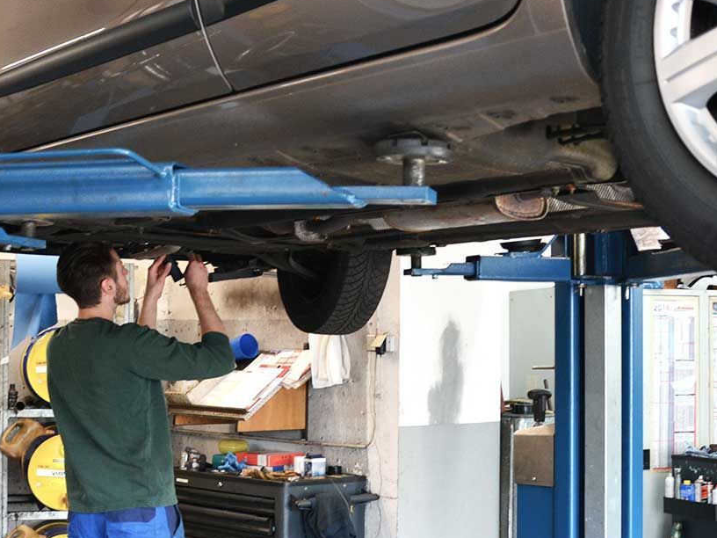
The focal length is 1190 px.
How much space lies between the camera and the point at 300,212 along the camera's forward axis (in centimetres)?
263

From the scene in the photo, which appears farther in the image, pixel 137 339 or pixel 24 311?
pixel 24 311

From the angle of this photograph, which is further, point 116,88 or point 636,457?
point 636,457

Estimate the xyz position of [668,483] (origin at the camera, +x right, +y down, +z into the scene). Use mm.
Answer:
(1748, 1207, 6672)

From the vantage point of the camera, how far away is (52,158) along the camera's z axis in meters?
1.76

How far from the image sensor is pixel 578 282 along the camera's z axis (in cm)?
417

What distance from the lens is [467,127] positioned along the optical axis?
1827mm

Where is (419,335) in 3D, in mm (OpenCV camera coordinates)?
(323, 350, 6258)

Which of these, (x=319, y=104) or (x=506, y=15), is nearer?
(x=506, y=15)

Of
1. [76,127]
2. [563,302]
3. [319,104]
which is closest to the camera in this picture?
[319,104]

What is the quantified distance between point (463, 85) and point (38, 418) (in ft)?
15.7

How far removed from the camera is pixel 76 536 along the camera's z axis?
3305 millimetres

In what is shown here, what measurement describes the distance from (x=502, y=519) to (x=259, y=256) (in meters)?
3.19

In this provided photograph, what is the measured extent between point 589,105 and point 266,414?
4913mm

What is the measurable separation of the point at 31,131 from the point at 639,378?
8.80 feet

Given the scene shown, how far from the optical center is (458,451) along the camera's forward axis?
21.0 feet

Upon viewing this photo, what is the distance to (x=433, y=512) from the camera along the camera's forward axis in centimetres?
622

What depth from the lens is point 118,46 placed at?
2054 millimetres

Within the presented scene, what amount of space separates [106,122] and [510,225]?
51.3 inches

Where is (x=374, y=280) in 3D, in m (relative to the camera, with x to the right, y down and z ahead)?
(0.05, 0.04, 3.86)

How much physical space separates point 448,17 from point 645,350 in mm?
5374

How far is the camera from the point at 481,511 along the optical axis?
254 inches

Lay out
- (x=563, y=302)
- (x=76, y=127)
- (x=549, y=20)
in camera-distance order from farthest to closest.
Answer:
(x=563, y=302) → (x=76, y=127) → (x=549, y=20)
